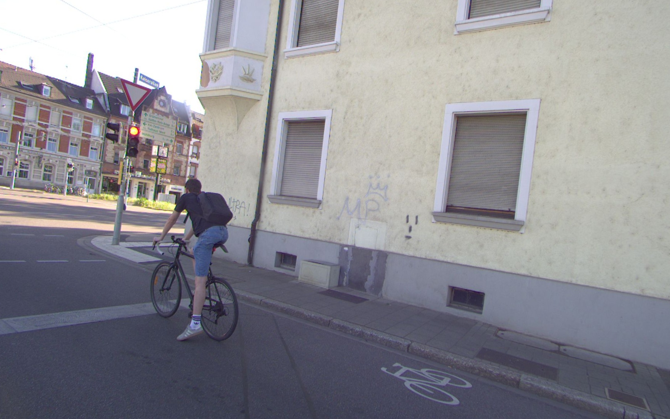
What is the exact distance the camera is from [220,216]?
4.21 metres

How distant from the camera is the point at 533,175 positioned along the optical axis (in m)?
5.98

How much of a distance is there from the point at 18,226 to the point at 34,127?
156 feet

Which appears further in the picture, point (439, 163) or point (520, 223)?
point (439, 163)

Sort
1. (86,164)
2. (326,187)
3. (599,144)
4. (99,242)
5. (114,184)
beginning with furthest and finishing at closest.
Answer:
(114,184)
(86,164)
(99,242)
(326,187)
(599,144)

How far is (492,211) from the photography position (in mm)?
6470

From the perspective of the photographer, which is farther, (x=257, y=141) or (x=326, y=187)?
(x=257, y=141)

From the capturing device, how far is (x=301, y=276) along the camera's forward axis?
769 cm

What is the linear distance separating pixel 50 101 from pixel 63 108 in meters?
1.85

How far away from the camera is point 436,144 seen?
22.6 feet

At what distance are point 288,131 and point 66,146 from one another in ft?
182

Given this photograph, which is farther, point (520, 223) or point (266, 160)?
point (266, 160)

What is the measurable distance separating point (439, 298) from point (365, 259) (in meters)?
1.61

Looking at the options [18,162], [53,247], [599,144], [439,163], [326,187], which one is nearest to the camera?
[599,144]

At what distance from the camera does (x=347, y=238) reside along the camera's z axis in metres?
7.75

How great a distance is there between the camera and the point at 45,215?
15784 millimetres

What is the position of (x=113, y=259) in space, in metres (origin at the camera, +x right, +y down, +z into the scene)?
(-4.99, 1.08, 8.56)

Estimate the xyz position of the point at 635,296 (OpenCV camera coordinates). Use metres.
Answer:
(4.21, 1.17, 5.13)

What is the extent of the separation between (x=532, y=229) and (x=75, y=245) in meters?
10.5

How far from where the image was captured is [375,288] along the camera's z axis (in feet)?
23.7

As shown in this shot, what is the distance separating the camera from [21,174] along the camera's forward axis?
4861 cm

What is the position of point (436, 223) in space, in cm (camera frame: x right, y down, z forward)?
(185, 24, 678)

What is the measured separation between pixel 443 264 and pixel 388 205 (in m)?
1.53
